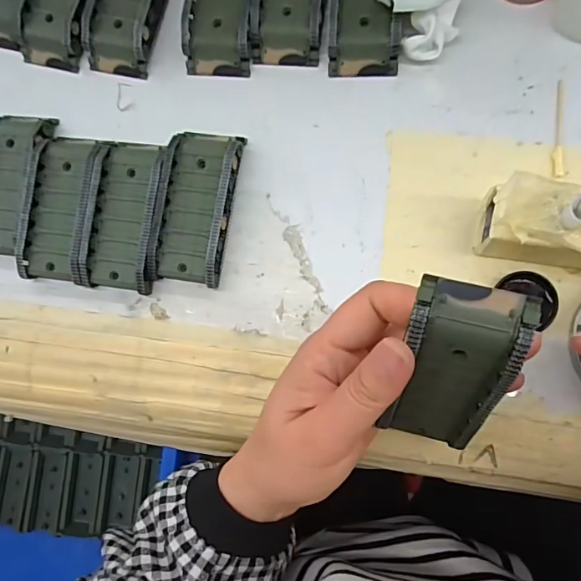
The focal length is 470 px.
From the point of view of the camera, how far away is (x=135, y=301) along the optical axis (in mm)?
309

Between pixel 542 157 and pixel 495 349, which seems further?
pixel 542 157

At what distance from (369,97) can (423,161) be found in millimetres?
55

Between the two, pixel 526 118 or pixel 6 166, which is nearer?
pixel 526 118

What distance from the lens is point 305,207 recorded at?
0.303 meters

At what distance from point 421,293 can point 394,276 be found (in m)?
0.111

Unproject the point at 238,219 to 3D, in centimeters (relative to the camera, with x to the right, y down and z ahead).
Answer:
(-3.2, -4.3, 30.7)

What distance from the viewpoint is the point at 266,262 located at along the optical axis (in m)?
0.299

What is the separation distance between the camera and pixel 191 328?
29.5cm

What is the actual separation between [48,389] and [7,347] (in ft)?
0.129

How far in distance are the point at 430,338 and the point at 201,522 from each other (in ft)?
0.521

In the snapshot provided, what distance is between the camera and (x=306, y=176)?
30.7 cm

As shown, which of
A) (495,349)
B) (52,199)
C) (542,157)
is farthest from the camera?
(52,199)

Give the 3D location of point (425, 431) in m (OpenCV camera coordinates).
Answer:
(0.068, 0.072, 0.226)

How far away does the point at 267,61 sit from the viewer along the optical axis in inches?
12.83

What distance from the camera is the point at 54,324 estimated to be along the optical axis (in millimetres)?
310

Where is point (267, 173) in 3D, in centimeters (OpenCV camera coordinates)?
(-1.4, -7.2, 31.2)

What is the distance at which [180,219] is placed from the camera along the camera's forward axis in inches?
11.78

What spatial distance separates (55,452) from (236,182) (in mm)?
418

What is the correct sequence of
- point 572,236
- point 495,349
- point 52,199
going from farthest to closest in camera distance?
point 52,199, point 572,236, point 495,349

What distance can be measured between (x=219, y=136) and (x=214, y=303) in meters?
0.106

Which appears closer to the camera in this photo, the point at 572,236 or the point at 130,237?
the point at 572,236

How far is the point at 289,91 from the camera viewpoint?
323 millimetres
